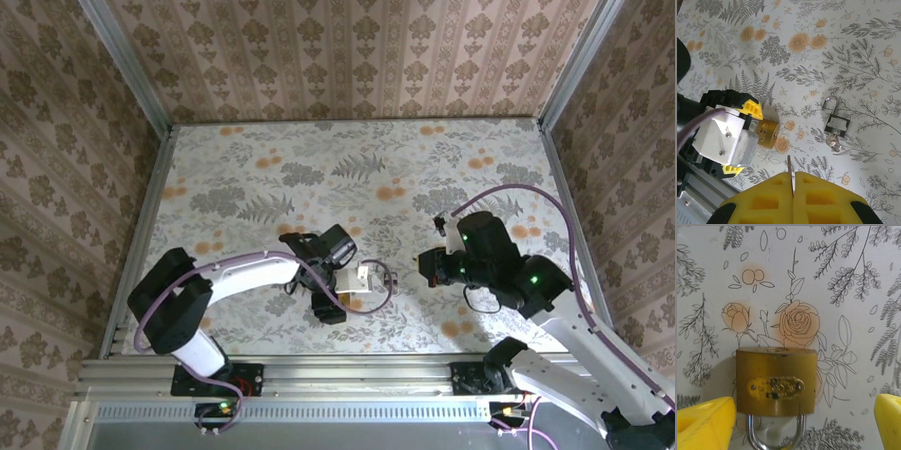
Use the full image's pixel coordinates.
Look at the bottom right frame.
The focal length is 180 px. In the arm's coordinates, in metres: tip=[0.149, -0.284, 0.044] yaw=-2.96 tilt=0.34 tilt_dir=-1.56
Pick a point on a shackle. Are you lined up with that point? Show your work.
Shackle: pixel (750, 435)
Going straight down, the gripper lands at: (803, 393)
Error right in the image ≈ -0.034 m
Error up in the image ≈ -0.031 m
Image right, in the arm's axes = (cos(yaw), sin(yaw)) = (cos(-2.96), sin(-2.96)) = (-0.984, -0.181)
Image up, in the arm's axes = (-sin(yaw), cos(yaw)) = (0.181, -0.984)
Move = error right × image right + error up × image up = -0.034 × (-0.984, -0.181) + (-0.031) × (0.181, -0.984) = (0.028, 0.037) m
New position = tip + move = (0.149, -0.284) + (0.028, 0.037) = (0.177, -0.247) m
Distance to move = √(0.028² + 0.037²) = 0.046 m
Lined up (within 0.02 m)? 0.046 ≥ 0.02, so no
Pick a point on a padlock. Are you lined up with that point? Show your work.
Padlock: pixel (776, 387)
Going straight down, the gripper lands at: (803, 393)
Error right in the image ≈ -0.015 m
Error up in the image ≈ 0.005 m
Image right, in the arm's axes = (cos(yaw), sin(yaw)) = (cos(-2.96), sin(-2.96)) = (-0.984, -0.181)
Image up, in the arm's axes = (-sin(yaw), cos(yaw)) = (0.181, -0.984)
Move = error right × image right + error up × image up = -0.015 × (-0.984, -0.181) + 0.005 × (0.181, -0.984) = (0.016, -0.002) m
New position = tip + move = (0.149, -0.284) + (0.016, -0.002) = (0.165, -0.286) m
Distance to move = √(0.016² + (-0.002)²) = 0.016 m
Lined up (within 0.02 m)? 0.016 < 0.02, so yes
